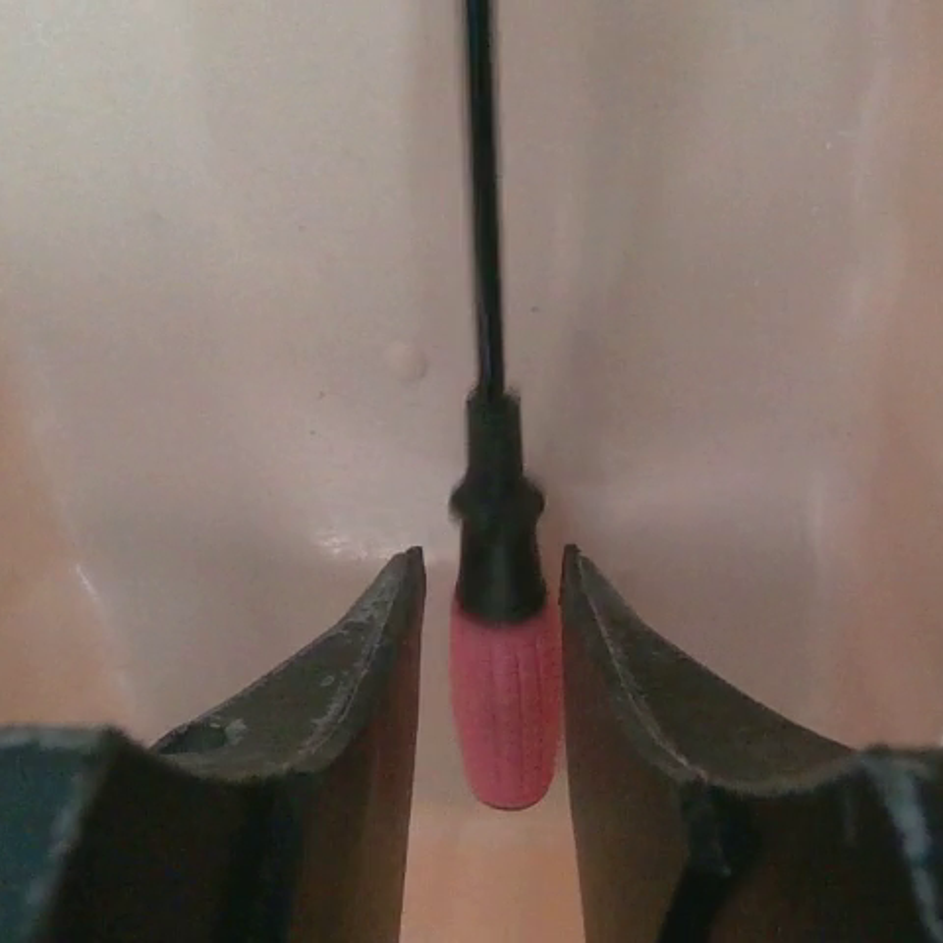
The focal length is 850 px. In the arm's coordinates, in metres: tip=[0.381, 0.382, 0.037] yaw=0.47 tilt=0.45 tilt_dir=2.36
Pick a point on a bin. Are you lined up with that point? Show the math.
Bin: pixel (57, 297)
Spot straight below the gripper: (493, 567)
Offset right in the picture ≈ -0.081 m
Offset up in the picture ≈ 0.042 m
Picture right, in the arm's axes = (cos(yaw), sin(yaw)) = (cos(0.47), sin(0.47)) = (0.892, 0.453)
Picture up, in the arm's axes = (-sin(yaw), cos(yaw)) = (-0.453, 0.892)
Move = offset right × picture right + offset up × picture up = -0.081 × (0.892, 0.453) + 0.042 × (-0.453, 0.892) = (-0.091, 0.001) m
New position = tip + move = (0.381, 0.382) + (-0.091, 0.001) = (0.290, 0.383) m
Length of the move = √((-0.091)² + 0.001²) = 0.091 m
Lined up (within 0.02 m)? 0.091 ≥ 0.02, so no
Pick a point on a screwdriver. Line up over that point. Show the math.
Screwdriver: pixel (507, 696)
Spot straight below the gripper: (493, 567)
Offset right in the picture ≈ 0.005 m
Offset up in the picture ≈ -0.018 m
Picture right, in the arm's axes = (cos(yaw), sin(yaw)) = (cos(0.47), sin(0.47)) = (0.892, 0.453)
Picture up, in the arm's axes = (-sin(yaw), cos(yaw)) = (-0.453, 0.892)
Move = offset right × picture right + offset up × picture up = 0.005 × (0.892, 0.453) + (-0.018) × (-0.453, 0.892) = (0.013, -0.014) m
New position = tip + move = (0.381, 0.382) + (0.013, -0.014) = (0.394, 0.368) m
Length of the move = √(0.013² + (-0.014)²) = 0.019 m
Lined up to begin with (within 0.02 m)? 0.019 < 0.02, so yes
